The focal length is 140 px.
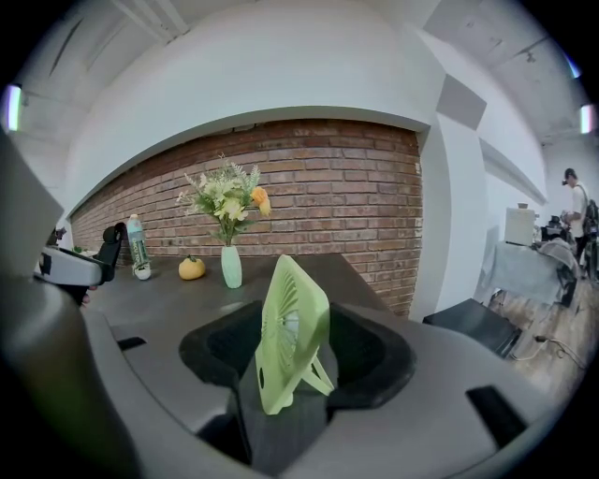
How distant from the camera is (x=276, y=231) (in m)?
0.695

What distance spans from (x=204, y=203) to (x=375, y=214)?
72.5 centimetres

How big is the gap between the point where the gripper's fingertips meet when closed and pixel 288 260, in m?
0.050

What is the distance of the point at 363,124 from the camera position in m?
0.595

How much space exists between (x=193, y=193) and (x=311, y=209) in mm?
663

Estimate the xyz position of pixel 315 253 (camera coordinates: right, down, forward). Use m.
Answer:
(0.098, 0.093, 0.703)

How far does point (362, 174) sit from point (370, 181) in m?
0.054

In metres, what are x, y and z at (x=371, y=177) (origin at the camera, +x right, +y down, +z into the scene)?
(0.377, -0.291, 0.639)

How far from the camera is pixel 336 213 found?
26.46 inches

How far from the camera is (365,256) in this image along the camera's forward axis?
697mm

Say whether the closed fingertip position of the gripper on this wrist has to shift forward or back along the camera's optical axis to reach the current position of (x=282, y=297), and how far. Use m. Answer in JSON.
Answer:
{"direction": "forward", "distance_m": 0.022}

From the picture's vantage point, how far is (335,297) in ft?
1.094

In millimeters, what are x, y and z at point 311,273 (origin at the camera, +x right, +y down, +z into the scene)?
(51, 137, 483)

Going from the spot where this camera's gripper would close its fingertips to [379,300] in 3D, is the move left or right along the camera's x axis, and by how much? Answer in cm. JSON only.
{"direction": "right", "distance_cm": 20.8}

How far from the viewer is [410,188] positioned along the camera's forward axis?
2.086 feet

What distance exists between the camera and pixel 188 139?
584 mm

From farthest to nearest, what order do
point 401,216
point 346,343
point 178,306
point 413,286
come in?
point 413,286
point 401,216
point 178,306
point 346,343

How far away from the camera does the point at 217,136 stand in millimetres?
629

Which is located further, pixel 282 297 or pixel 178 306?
pixel 178 306

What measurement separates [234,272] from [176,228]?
2.170ft

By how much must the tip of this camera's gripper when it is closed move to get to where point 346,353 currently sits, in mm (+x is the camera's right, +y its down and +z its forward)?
(38, 21, -36)

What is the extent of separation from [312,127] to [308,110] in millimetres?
109

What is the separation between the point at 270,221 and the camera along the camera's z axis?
68.9 centimetres

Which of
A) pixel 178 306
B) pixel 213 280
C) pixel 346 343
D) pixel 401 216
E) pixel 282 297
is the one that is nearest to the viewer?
pixel 346 343

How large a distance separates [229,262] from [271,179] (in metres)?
0.455

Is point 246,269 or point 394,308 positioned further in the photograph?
point 394,308

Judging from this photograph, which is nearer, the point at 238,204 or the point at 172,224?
the point at 238,204
